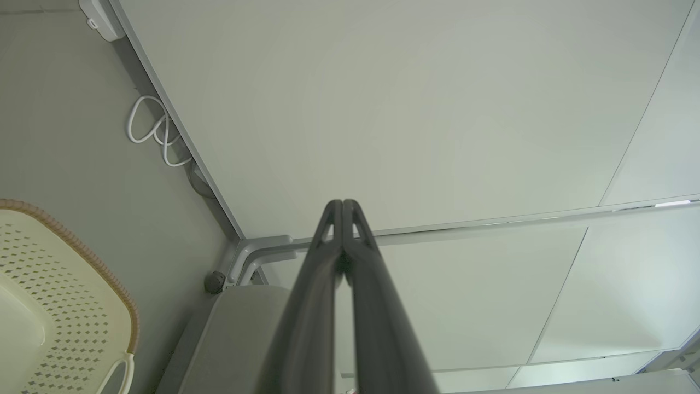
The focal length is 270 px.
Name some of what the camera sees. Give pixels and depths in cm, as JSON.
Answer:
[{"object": "basket", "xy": [65, 306], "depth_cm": 37.6}]

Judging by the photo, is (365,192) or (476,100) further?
(365,192)

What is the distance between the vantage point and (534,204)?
816mm

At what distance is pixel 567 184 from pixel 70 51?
124.4 cm

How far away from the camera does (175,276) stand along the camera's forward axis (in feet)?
2.251

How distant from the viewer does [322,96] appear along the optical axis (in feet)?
2.083

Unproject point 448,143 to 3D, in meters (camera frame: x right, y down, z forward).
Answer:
(0.257, -0.120, 0.702)

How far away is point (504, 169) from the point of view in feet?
2.446

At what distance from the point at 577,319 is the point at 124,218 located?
169.5 centimetres

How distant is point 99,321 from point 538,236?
1.125 meters

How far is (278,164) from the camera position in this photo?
744 mm

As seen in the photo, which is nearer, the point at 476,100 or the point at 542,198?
the point at 476,100

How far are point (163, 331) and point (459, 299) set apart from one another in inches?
39.52

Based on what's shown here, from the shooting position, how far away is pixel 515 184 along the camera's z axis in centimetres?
77.3

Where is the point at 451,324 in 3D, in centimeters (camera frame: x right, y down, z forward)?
(45.3, 60.7, 118.4)

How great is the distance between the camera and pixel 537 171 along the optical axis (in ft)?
2.454

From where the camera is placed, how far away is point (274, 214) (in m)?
0.846

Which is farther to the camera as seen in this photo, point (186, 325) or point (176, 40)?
point (186, 325)
